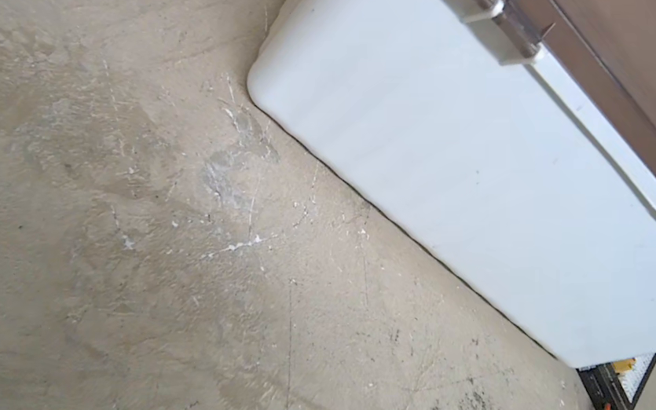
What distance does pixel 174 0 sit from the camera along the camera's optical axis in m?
0.285

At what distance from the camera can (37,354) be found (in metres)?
0.178

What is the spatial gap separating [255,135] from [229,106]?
2.0 cm

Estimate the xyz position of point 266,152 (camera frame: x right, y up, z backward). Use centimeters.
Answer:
(-3.3, 2.6, -28.5)

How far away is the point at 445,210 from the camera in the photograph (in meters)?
0.301

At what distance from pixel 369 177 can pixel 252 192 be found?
0.070 meters

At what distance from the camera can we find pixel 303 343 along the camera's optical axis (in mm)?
251

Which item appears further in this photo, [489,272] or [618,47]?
[489,272]

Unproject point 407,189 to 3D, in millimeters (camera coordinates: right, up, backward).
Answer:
(45, 8, -297)

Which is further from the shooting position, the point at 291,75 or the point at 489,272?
the point at 489,272

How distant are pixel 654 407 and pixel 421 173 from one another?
1.196 ft

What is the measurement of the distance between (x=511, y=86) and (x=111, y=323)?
187 millimetres

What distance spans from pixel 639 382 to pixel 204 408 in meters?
0.393

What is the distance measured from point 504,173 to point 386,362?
11.1cm

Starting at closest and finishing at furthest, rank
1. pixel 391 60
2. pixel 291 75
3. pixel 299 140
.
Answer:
pixel 391 60
pixel 291 75
pixel 299 140

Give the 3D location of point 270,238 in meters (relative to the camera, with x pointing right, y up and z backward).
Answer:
(-0.028, -0.016, -0.264)

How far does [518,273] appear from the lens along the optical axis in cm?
32.5

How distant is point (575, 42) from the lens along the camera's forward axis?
8.34 inches

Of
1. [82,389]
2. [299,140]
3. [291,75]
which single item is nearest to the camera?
[82,389]

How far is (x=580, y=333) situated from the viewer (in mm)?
354

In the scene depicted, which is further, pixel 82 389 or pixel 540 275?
pixel 540 275

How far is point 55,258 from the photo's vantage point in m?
0.194

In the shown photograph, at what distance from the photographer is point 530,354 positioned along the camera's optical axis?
14.79 inches
